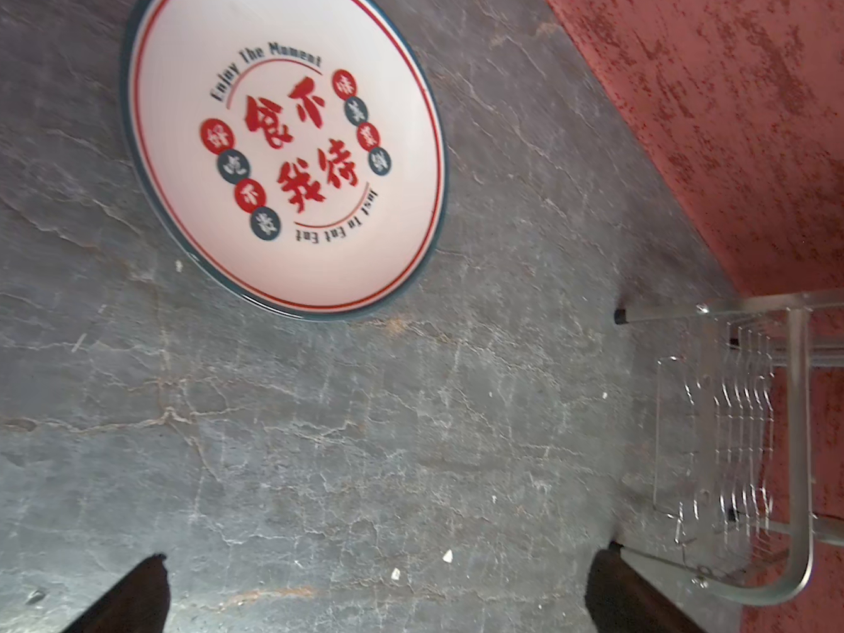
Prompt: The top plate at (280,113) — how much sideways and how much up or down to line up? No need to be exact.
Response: Left by 59 mm / up by 84 mm.

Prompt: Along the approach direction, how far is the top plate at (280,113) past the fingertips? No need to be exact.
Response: 220 mm.

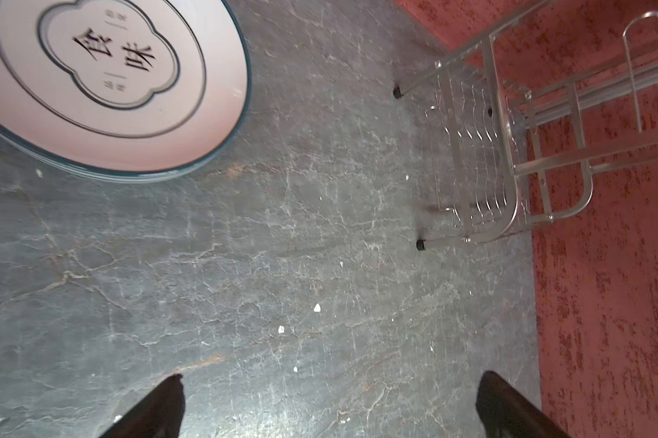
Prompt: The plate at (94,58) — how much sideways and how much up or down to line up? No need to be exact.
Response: Left by 181 mm / up by 89 mm.

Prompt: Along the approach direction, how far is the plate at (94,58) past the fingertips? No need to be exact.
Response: 193 mm.

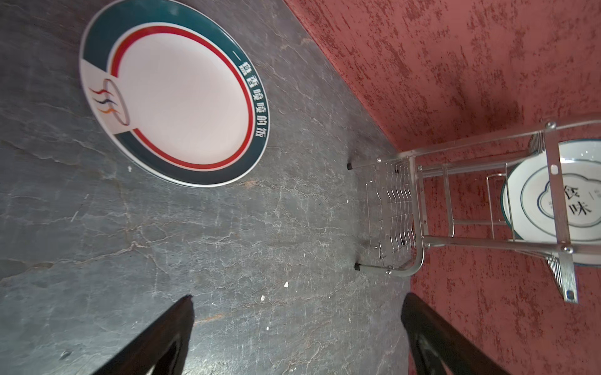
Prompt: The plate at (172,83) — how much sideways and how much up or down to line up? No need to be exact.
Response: Left by 147 mm / up by 77 mm.

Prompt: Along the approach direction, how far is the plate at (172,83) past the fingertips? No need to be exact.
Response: 209 mm.

